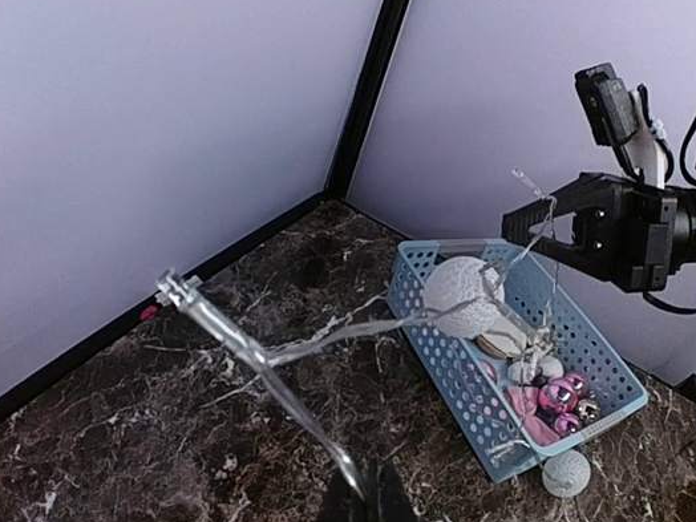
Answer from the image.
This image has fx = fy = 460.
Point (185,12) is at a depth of 13 in.
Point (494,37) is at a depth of 23 in.
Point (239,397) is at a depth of 16 in.
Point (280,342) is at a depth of 19 in.
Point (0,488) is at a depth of 10 in.
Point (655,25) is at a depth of 18 in.
